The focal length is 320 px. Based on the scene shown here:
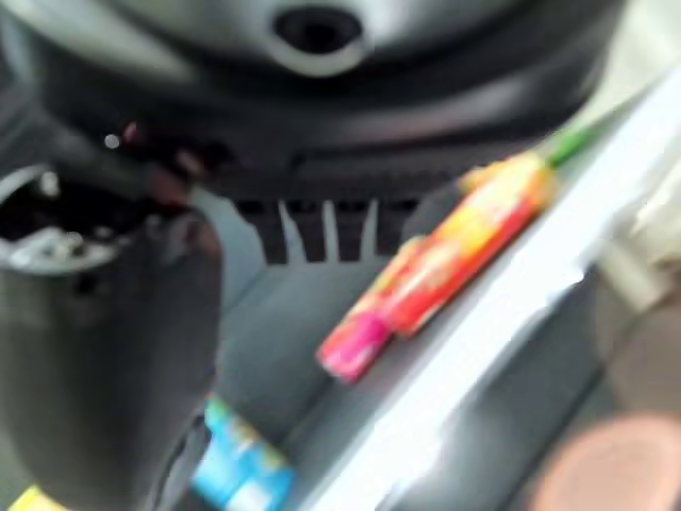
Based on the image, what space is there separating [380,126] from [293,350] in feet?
1.621

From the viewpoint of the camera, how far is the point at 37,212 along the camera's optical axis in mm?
68

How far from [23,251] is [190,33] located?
2.26 inches

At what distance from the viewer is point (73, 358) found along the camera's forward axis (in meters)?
0.070

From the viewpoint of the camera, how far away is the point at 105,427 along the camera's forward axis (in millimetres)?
92

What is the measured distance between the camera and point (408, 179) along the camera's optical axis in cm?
7.2

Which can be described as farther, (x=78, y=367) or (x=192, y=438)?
(x=192, y=438)

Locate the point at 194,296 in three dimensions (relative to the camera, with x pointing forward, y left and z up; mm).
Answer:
(89, 40, -8)

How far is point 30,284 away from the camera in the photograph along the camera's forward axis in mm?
64

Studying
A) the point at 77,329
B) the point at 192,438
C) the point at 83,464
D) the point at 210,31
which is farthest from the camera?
the point at 192,438

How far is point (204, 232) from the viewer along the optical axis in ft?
0.274

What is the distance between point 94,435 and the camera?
0.093 meters

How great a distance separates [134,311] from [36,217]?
1.08 inches

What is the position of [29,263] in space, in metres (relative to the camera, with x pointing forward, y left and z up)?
(0.063, 0.061, 0.000)

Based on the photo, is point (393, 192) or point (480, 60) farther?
point (393, 192)

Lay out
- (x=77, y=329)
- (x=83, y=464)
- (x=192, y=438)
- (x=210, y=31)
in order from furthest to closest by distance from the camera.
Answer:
1. (x=192, y=438)
2. (x=83, y=464)
3. (x=77, y=329)
4. (x=210, y=31)

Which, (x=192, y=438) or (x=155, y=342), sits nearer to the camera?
(x=155, y=342)

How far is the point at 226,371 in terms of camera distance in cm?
51.4

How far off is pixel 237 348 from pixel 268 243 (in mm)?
470

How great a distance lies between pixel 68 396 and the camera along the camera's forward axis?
75 mm

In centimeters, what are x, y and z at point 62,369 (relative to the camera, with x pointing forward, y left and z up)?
(7.1, 6.2, -2.3)

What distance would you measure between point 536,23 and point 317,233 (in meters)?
0.063
